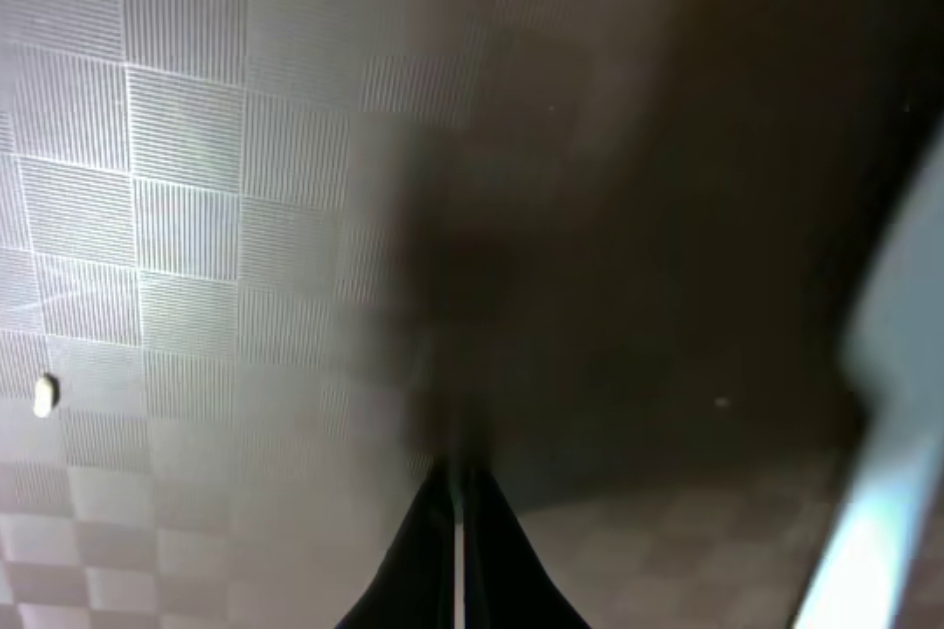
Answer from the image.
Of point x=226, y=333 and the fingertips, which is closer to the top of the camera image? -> point x=226, y=333
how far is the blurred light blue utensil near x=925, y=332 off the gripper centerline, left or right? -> 7.0 centimeters to the right
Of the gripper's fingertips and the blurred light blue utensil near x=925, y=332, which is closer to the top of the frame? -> the blurred light blue utensil near x=925, y=332
